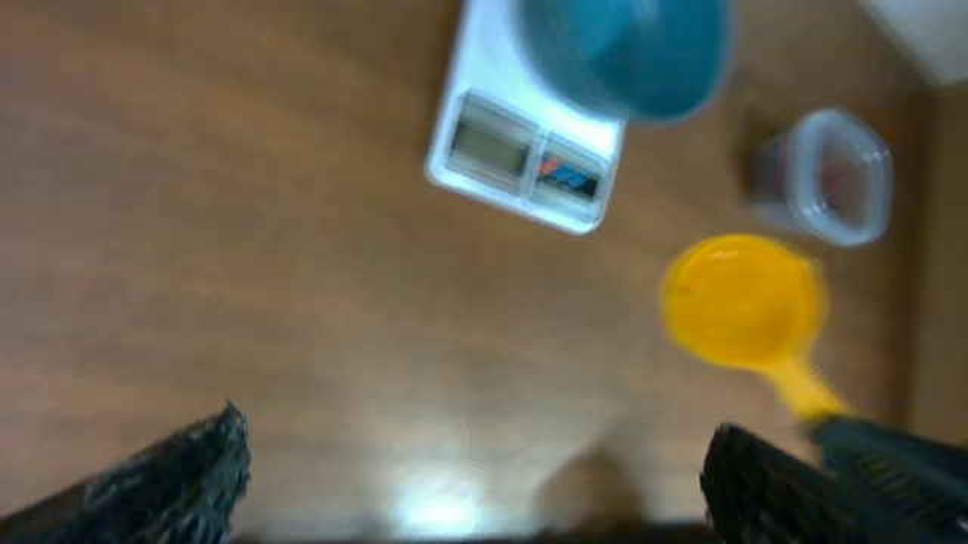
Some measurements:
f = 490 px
If the camera rolled a full turn around its lens axis, which side of the image would the yellow scoop located at (744, 293) be on, left or right?
Answer: right
If horizontal pixel positions are counted from the image's left edge, is the yellow scoop located at (744, 293)'s value smaller or larger than the gripper's?
Answer: larger
